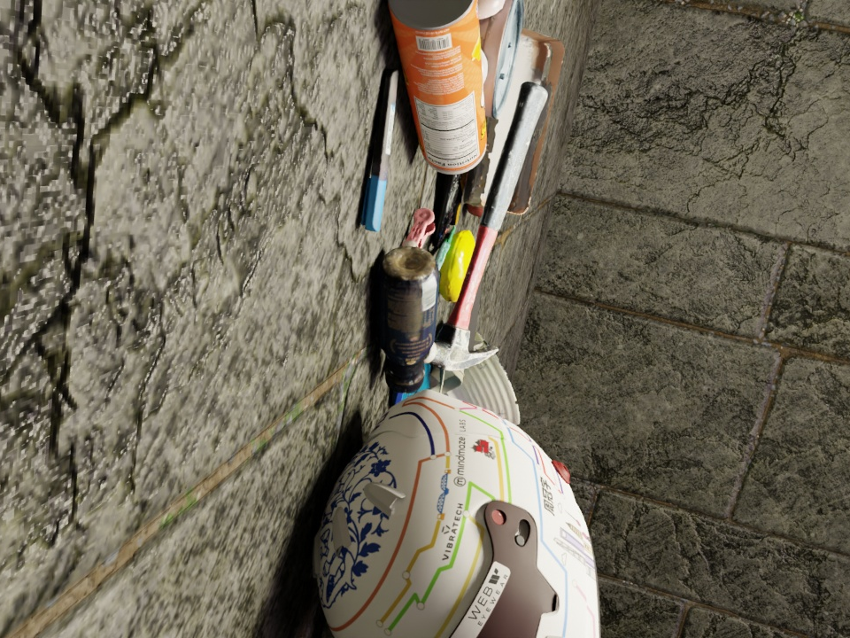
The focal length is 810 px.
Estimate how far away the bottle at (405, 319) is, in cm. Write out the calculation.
Edges: (408, 246), (408, 393)
True size ≈ 13.9 cm
Size in the image = 393 - 246 = 147 px
Distance from the camera = focal length × true size / size in the image = 810 × 13.9 / 147 = 76.6 cm
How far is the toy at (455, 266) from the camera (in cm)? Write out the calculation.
Edges: (467, 229), (444, 298)
True size ≈ 9.1 cm
Size in the image = √((467 - 444)² + (298 - 229)²) = 73 px
Distance from the camera = focal length × true size / size in the image = 810 × 9.1 / 73 = 101.0 cm
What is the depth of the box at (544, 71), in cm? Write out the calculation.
Edges: (525, 29), (479, 216)
True size ≈ 22.5 cm
Size in the image = √((525 - 479)² + (216 - 29)²) = 193 px
Distance from the camera = focal length × true size / size in the image = 810 × 22.5 / 193 = 94.4 cm
